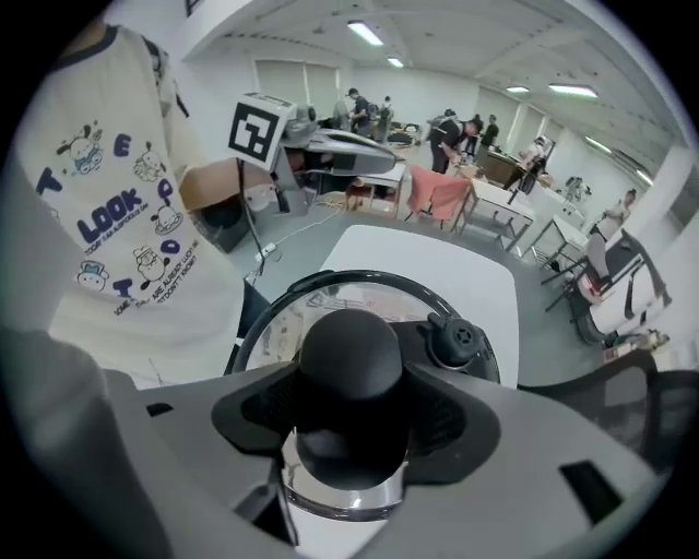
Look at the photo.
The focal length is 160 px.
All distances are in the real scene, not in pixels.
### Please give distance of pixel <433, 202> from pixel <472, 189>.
19.8 in

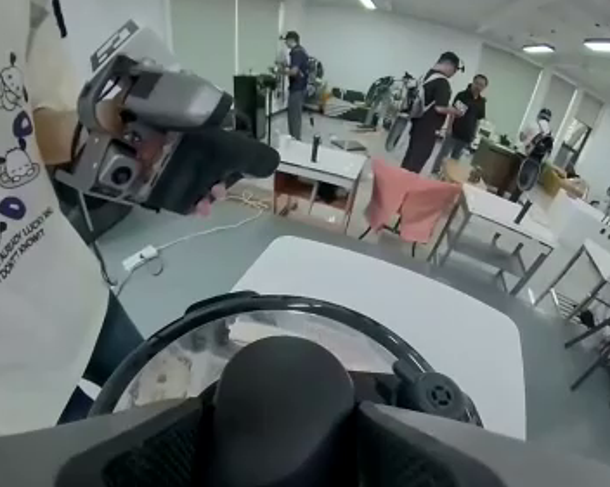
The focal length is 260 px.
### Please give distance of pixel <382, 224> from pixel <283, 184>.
37.4 in

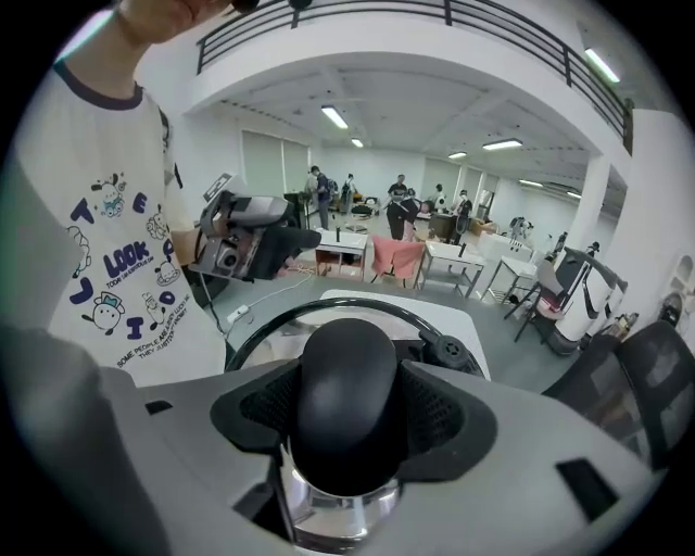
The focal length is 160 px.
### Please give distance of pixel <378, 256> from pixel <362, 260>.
12.7 in

